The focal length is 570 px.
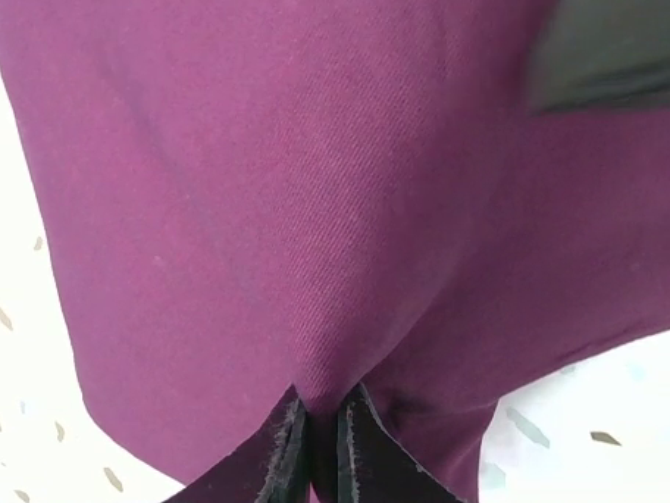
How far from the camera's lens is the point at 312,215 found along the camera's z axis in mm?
121

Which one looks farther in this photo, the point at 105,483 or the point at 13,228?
the point at 105,483

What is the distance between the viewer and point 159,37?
14.4 cm

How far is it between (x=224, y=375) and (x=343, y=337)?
7.6 centimetres

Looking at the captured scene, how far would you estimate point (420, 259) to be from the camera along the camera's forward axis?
12.4 cm

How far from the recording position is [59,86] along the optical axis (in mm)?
175

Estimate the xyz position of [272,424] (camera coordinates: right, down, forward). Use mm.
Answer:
(-12, 33, 109)

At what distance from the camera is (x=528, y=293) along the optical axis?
165mm

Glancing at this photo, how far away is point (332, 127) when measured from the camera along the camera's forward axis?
121mm

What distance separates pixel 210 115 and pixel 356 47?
0.04 meters

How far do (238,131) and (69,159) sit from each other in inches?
3.07

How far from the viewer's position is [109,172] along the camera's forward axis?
174mm

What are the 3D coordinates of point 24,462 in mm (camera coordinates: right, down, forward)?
(-222, 151, 406)

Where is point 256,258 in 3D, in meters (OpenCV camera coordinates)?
(-0.017, 0.002, 0.127)

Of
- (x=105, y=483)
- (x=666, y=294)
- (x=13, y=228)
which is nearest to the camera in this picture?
(x=666, y=294)

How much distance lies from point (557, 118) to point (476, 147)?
0.03 m

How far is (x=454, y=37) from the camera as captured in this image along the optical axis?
0.12m

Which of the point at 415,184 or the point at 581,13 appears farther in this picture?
the point at 415,184

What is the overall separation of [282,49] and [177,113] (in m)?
0.03

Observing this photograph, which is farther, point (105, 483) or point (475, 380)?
point (105, 483)

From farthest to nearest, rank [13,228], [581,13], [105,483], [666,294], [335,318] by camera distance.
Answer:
[105,483] → [13,228] → [666,294] → [335,318] → [581,13]

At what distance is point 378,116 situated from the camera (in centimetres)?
11.9

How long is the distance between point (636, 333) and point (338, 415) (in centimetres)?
10.3
